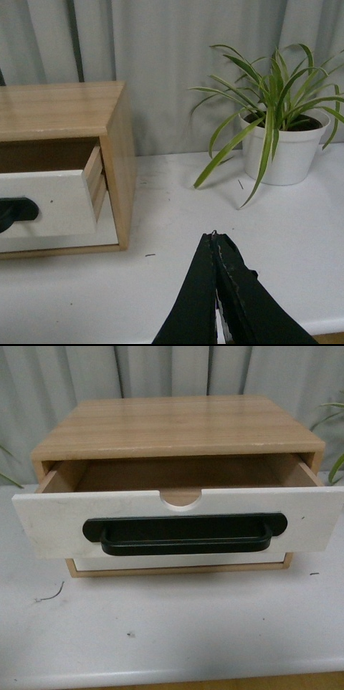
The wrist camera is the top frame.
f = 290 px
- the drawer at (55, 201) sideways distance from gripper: 0.130 metres to the left.
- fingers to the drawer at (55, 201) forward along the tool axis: 0.158 metres.
